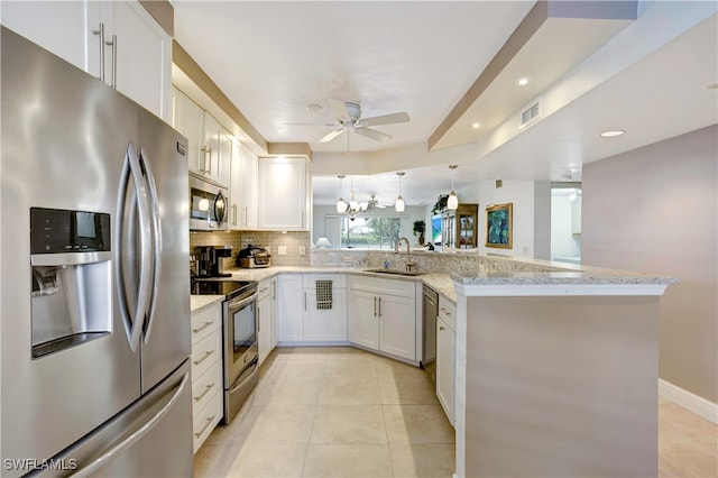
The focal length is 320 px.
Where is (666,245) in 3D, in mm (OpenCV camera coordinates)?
(2649, 53, 2766)

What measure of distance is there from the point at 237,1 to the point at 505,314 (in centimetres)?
207

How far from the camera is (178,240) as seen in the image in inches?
55.1

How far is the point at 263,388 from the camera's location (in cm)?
282

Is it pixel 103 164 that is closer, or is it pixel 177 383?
pixel 103 164

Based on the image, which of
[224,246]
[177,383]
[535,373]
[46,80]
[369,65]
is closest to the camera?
[46,80]

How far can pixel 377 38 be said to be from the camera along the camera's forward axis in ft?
6.16

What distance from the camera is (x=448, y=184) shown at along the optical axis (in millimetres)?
6117

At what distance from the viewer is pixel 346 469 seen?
6.09ft

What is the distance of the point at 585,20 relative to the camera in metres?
1.48

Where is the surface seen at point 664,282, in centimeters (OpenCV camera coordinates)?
(149, 21, 157)

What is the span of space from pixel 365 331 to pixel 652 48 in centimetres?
319

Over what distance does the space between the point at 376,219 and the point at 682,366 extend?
9090mm

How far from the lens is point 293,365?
3332 millimetres

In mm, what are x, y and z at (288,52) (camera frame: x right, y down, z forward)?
(-440, -1173, 2020)

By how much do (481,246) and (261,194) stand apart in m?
4.24

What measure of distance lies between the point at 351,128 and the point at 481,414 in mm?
2260

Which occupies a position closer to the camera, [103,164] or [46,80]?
[46,80]

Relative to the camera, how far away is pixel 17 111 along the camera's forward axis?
732 millimetres

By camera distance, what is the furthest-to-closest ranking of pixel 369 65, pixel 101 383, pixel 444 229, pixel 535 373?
pixel 444 229 > pixel 369 65 > pixel 535 373 > pixel 101 383

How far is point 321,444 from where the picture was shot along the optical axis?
6.80 ft

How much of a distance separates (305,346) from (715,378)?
3644mm
